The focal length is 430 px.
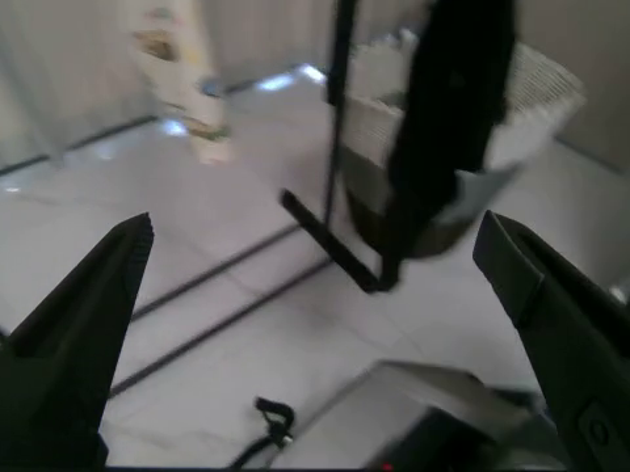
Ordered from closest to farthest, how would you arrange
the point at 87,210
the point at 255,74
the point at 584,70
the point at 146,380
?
the point at 146,380
the point at 87,210
the point at 584,70
the point at 255,74

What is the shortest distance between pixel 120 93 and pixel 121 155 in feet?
0.675

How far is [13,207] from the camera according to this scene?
1167 mm

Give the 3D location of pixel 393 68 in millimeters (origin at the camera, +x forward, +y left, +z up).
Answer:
(1041, -186, 403)

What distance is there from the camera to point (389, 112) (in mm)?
818

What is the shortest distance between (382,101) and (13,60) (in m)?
0.988

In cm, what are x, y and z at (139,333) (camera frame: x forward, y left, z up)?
(95.8, 40.7, -22.7)

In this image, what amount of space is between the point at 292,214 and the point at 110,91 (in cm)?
72.9

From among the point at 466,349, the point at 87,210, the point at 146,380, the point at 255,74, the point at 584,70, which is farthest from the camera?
the point at 255,74

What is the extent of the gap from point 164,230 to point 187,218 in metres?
0.072

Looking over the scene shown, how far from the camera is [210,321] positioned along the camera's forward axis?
99.3 centimetres

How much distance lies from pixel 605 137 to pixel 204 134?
57.22 inches

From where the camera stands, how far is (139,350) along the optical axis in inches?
36.64

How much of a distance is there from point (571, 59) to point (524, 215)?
21.90 inches

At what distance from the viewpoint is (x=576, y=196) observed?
136.0 cm

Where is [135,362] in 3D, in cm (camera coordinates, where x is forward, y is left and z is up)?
(91.4, 39.8, -28.2)

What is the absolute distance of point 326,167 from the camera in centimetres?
137.2

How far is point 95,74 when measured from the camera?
126.0 centimetres

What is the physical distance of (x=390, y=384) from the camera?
2.233ft

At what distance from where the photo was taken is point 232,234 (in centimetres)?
117.1

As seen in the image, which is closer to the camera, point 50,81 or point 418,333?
point 418,333

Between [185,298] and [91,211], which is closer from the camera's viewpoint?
[185,298]

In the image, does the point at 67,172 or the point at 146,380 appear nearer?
the point at 146,380
